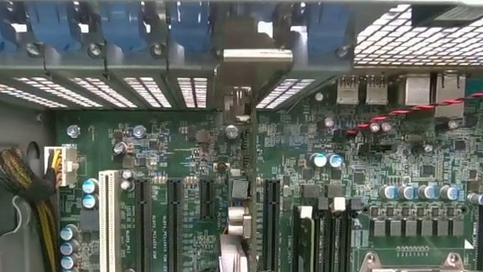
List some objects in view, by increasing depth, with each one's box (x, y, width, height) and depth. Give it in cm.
blue plastic clip: [99, 1, 48, 51], 10.1 cm
blue plastic clip: [169, 2, 41, 50], 10.1 cm
blue plastic clip: [26, 1, 56, 50], 10.2 cm
blue plastic clip: [305, 3, 46, 52], 10.2 cm
silver cylindrical capacitor: [82, 178, 17, 17], 21.7 cm
silver cylindrical capacitor: [59, 224, 19, 16], 21.8 cm
silver cylindrical capacitor: [59, 240, 20, 16], 21.8 cm
black PCIe slot: [200, 177, 16, 43], 21.8 cm
silver cylindrical capacitor: [309, 153, 18, 15], 21.9 cm
silver cylindrical capacitor: [398, 186, 17, 15], 22.0 cm
silver cylindrical capacitor: [379, 185, 19, 15], 22.1 cm
silver cylindrical capacitor: [440, 185, 20, 16], 22.1 cm
silver cylindrical capacitor: [418, 185, 21, 15], 22.1 cm

